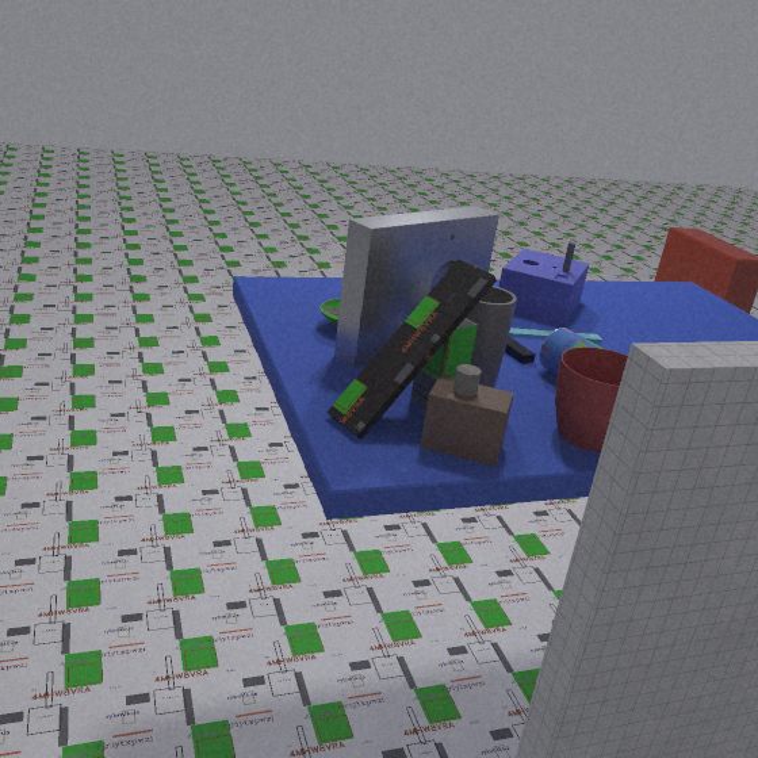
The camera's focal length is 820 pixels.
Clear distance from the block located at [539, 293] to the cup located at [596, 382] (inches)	10
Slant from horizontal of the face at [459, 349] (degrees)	90
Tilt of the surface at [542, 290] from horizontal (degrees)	90
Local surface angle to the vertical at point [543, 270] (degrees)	88
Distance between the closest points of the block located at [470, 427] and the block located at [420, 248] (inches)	5
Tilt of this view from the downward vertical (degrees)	64
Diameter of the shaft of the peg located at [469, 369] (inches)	1
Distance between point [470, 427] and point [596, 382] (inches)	5
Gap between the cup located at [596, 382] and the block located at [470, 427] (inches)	2
